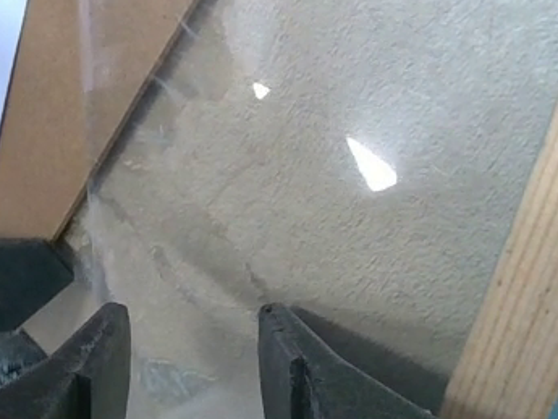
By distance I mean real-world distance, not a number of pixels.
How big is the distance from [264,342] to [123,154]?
0.192 feet

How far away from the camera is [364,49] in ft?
0.41

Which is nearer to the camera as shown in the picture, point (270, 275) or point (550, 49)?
point (550, 49)

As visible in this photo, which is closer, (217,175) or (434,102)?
(434,102)

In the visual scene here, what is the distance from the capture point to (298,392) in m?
0.10

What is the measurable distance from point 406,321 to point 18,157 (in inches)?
4.63

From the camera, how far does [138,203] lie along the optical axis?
0.552ft

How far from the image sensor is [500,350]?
0.12m

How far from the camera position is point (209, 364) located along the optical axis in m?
0.17

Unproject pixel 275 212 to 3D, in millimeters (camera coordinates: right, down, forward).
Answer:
(-1, 1, 145)

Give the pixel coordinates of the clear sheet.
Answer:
(345,88)

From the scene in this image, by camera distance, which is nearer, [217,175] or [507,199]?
[507,199]

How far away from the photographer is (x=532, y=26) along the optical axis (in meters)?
0.11

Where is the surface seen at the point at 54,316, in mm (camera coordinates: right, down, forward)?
(-67, 32, 201)

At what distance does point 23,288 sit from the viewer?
0.599ft

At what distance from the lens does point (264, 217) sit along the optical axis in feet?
0.48

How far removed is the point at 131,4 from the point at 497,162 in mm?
85

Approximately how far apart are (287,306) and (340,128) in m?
0.04
